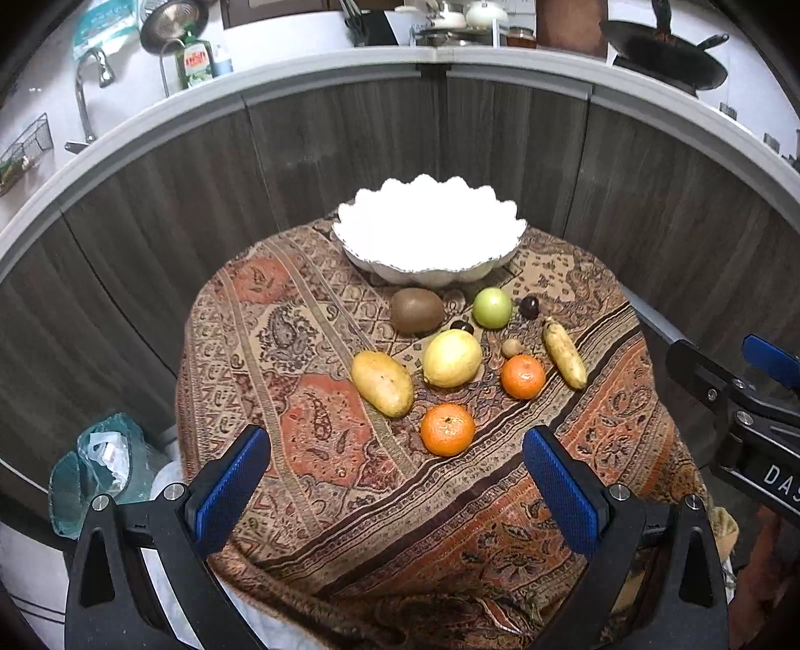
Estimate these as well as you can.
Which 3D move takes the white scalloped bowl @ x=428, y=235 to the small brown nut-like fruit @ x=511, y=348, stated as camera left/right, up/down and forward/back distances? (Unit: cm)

right by 7.3 cm, down by 18.3 cm, back by 17.2 cm

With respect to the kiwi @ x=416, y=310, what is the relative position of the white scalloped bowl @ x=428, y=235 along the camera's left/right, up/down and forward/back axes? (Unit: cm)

right by 3.1 cm, up by 14.2 cm, forward by 15.7 cm

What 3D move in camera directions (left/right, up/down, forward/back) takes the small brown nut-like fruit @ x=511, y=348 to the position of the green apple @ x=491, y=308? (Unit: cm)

left by 1.8 cm, up by 4.5 cm, forward by 1.8 cm

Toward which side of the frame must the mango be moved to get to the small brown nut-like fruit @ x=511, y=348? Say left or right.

right

